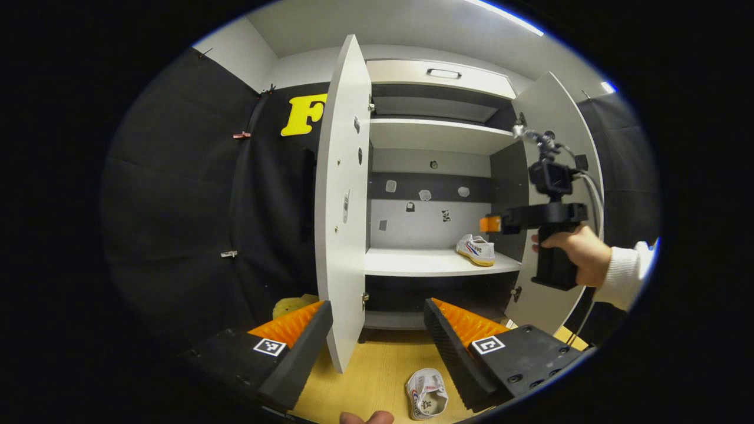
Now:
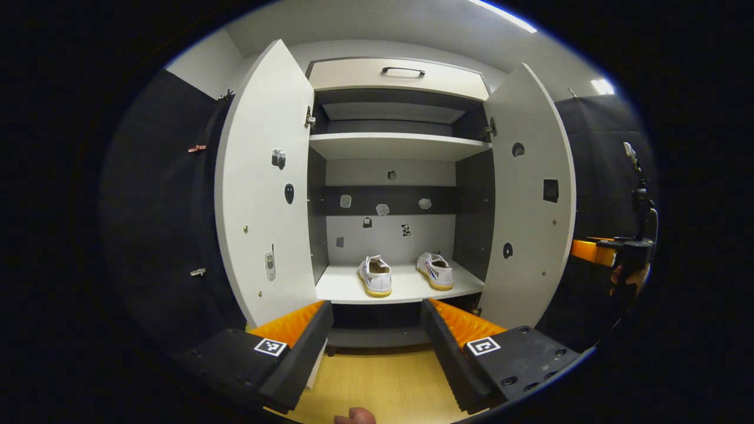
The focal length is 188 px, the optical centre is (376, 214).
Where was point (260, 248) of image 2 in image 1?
[339, 187]
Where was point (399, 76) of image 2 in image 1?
[440, 76]
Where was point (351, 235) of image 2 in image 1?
[394, 218]
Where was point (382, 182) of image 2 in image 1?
[425, 170]
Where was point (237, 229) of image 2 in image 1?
[330, 159]
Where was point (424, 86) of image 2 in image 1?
[461, 85]
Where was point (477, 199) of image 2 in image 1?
[511, 185]
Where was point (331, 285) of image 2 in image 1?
[375, 265]
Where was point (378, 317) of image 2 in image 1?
[416, 300]
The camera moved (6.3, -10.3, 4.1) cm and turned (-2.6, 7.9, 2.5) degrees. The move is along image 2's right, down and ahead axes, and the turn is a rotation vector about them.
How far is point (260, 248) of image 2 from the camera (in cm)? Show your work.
In image 1: (339, 187)
Lens distortion: too large to triangulate
Depth ≈ 21.1 cm
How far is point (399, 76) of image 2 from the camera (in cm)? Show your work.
In image 1: (440, 76)
Lens distortion: too large to triangulate
Depth ≈ 39.4 cm
